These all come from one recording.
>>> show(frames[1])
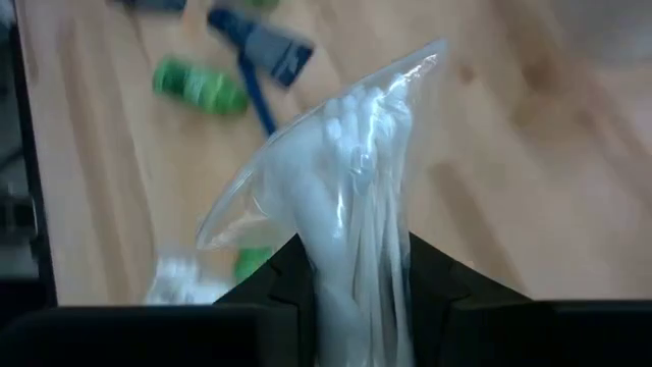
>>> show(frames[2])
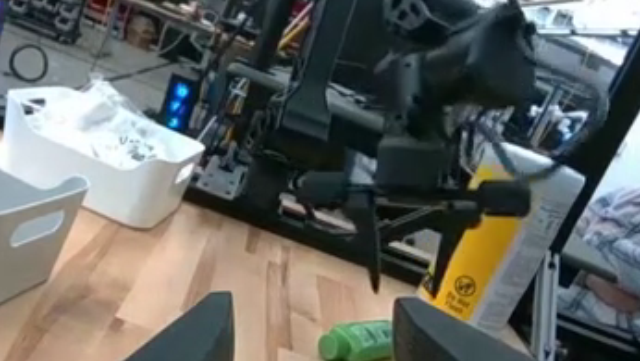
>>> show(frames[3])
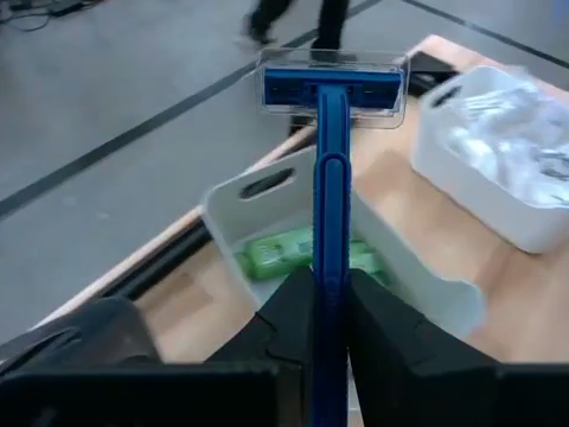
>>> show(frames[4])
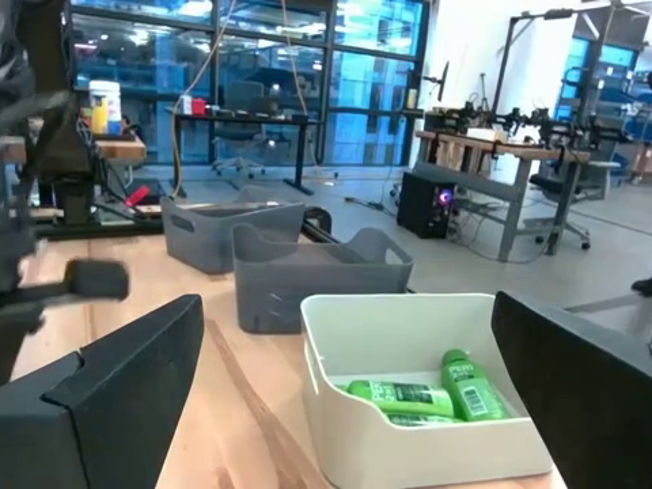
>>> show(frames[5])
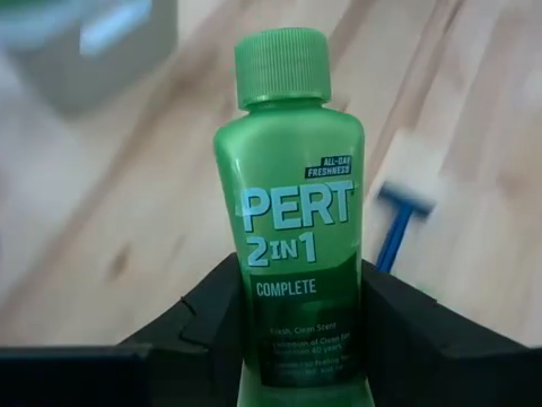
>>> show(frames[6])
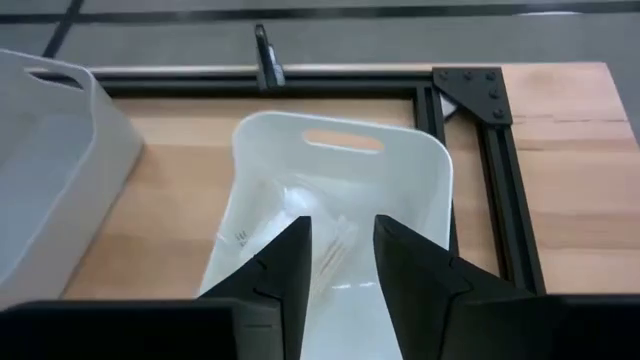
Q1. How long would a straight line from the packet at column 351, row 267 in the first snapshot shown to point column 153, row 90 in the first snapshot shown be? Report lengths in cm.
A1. 33.8 cm

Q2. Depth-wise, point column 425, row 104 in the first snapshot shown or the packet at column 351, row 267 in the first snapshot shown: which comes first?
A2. the packet at column 351, row 267 in the first snapshot shown

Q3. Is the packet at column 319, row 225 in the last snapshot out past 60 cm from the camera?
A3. no

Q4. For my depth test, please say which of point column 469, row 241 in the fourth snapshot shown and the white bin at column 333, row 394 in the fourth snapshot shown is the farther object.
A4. point column 469, row 241 in the fourth snapshot shown

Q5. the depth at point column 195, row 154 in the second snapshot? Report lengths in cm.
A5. 67.6 cm

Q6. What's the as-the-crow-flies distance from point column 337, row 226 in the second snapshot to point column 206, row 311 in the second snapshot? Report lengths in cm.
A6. 73.2 cm

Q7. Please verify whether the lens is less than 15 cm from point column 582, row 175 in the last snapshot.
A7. no

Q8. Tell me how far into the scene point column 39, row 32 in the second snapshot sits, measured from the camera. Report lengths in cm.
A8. 400.0 cm

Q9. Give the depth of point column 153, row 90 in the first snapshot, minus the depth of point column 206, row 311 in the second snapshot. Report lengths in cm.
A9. 24.7 cm

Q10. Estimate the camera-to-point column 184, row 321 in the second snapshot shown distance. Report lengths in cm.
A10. 8.9 cm

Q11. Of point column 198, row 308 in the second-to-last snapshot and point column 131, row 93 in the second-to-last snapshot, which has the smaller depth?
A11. point column 198, row 308 in the second-to-last snapshot

